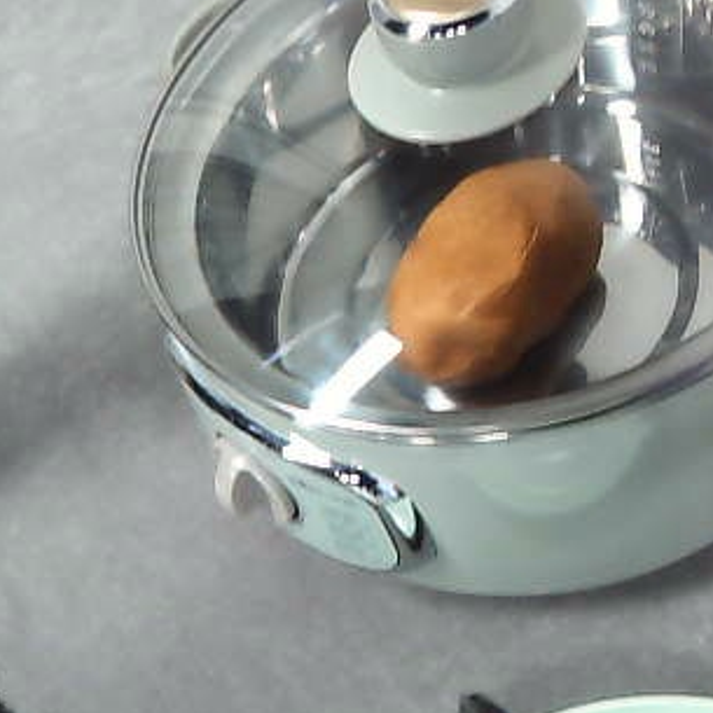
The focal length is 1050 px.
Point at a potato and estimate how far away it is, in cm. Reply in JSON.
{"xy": [496, 267], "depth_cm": 36.0}
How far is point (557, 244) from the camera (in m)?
0.37
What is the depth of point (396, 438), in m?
0.31
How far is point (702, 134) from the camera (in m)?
0.39
